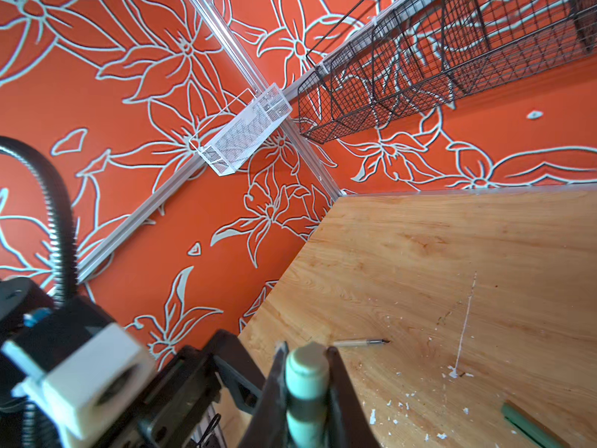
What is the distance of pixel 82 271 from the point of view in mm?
597

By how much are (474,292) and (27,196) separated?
904 mm

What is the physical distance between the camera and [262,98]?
27.65 inches

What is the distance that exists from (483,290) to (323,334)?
326mm

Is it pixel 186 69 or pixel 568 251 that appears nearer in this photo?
pixel 568 251

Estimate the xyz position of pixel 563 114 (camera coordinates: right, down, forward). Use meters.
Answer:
(0.431, -0.166, 0.385)

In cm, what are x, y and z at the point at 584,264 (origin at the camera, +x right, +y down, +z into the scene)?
(41.5, 5.4, 34.7)

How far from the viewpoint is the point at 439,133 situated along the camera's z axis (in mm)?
547

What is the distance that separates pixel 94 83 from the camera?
1.973ft

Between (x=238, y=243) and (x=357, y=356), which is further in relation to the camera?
(x=238, y=243)

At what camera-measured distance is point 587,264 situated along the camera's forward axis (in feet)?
1.13

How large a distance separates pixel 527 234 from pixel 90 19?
1.01 metres

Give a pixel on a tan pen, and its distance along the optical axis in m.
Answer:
(360, 342), 0.492 m

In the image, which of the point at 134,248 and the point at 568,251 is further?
the point at 134,248

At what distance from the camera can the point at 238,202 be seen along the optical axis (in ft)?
2.64

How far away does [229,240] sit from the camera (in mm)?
795

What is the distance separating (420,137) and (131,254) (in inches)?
30.26

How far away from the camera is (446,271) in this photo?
477 mm
